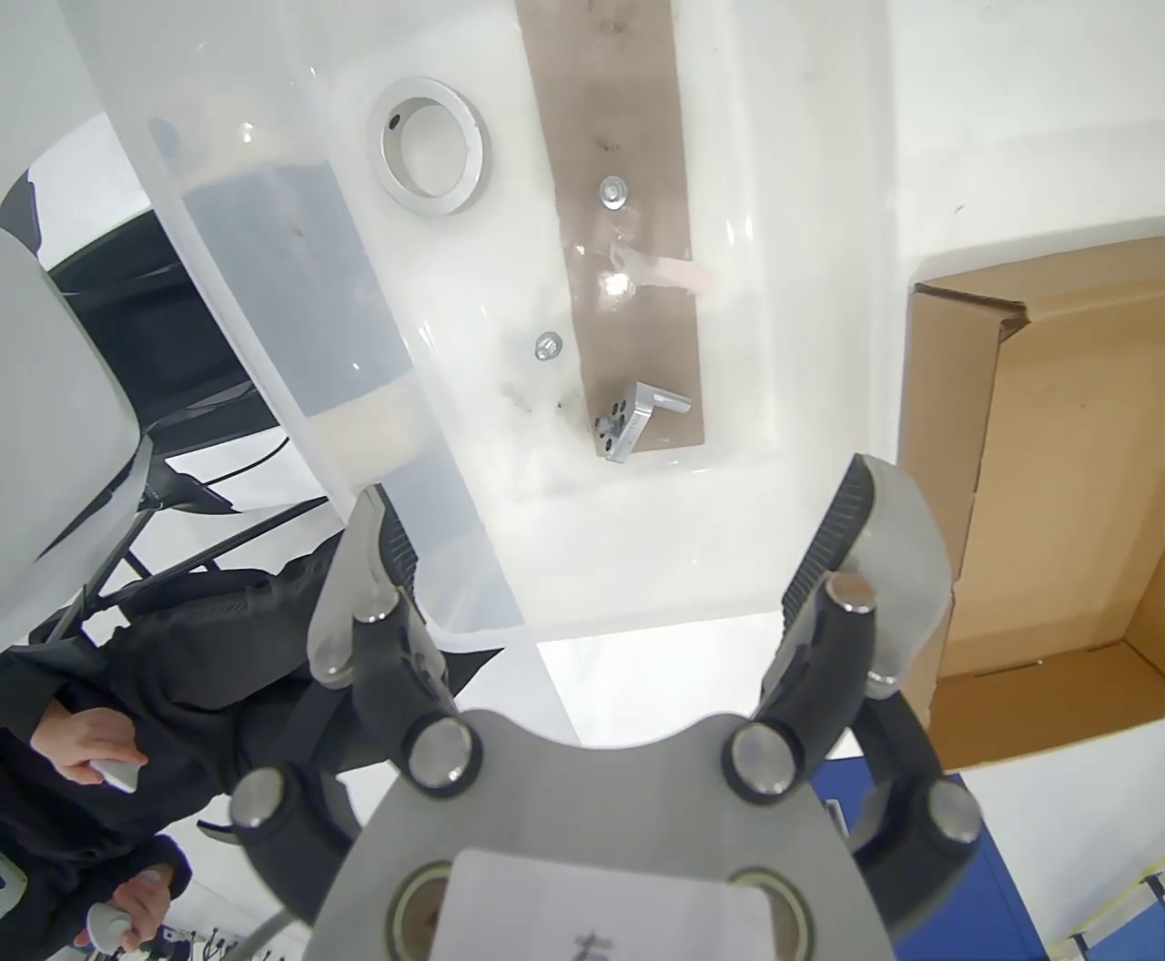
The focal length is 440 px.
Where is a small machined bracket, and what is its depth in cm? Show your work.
Location: (633, 420)
Opposite edges: (598, 445), (667, 390)
Apparent size = √((667 - 598)² + (445 - 390)²) = 88 px
Physical size ≈ 4.7 cm
Distance = focal length × physical size / apparent size = 440 × 4.7 / 88 = 23.5 cm
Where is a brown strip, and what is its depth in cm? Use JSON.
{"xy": [628, 227], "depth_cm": 19.8}
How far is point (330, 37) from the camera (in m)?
0.160
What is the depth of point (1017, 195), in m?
0.184
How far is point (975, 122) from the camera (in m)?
0.171
